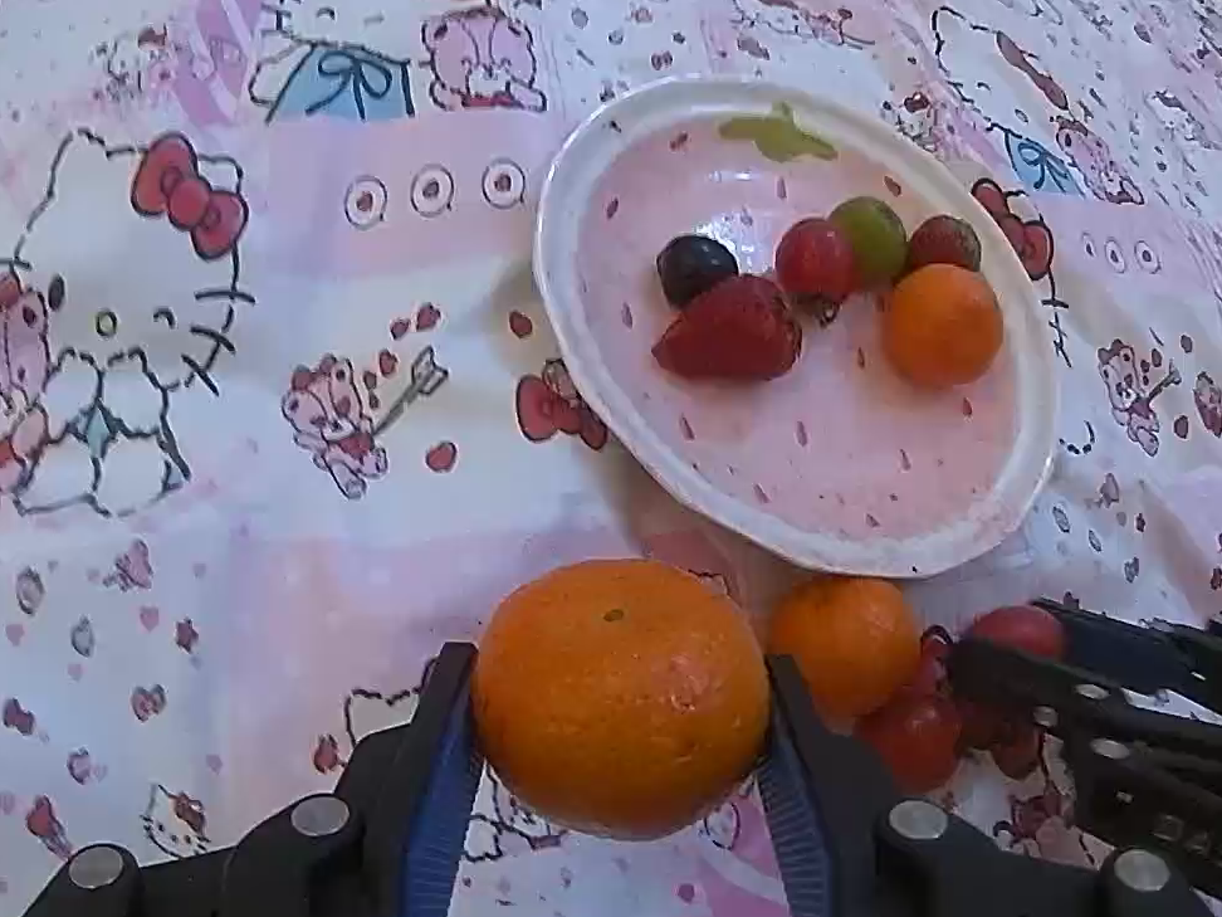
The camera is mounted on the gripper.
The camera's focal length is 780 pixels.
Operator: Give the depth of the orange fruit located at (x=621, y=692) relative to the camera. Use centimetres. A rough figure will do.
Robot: I'd say 10 cm.
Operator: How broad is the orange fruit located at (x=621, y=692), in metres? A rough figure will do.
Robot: Close to 0.04 m.
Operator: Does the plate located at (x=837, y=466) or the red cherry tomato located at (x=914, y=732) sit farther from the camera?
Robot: The plate.
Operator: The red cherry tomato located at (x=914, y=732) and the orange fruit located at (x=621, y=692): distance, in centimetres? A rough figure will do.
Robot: ~14 cm
